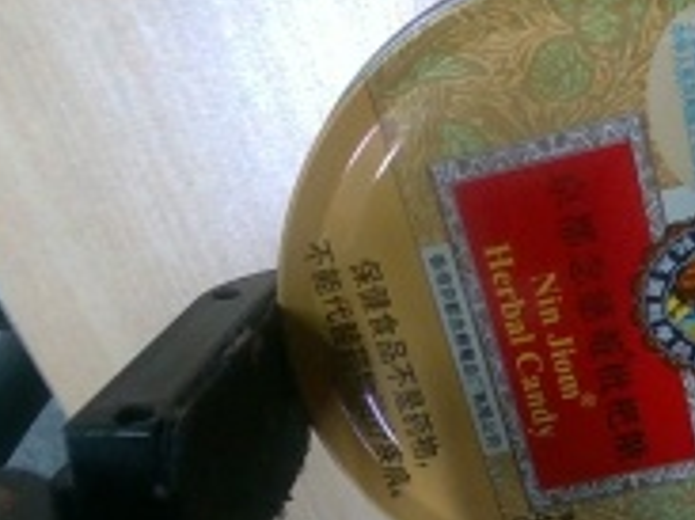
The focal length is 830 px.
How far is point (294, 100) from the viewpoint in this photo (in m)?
0.170

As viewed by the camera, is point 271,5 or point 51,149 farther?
point 51,149

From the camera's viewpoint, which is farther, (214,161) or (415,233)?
(214,161)

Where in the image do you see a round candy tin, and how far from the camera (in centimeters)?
[620, 275], 7.6 centimeters

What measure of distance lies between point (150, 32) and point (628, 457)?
130mm

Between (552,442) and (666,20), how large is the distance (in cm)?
4.3

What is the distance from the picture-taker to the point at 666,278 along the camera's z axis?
7.5 centimetres

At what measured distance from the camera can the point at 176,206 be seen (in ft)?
0.613

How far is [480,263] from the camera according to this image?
7.9cm

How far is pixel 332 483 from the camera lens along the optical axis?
0.208 metres

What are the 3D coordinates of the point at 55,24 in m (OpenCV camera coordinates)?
(-0.055, -0.046, 0.177)

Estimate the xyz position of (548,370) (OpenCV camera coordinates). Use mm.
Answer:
(20, 11, 80)

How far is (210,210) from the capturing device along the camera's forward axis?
0.185 m

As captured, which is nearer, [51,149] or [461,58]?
[461,58]

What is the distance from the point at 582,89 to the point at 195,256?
0.131m

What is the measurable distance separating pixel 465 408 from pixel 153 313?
129mm

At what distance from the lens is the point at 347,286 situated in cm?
8.3

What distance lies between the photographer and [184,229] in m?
0.189
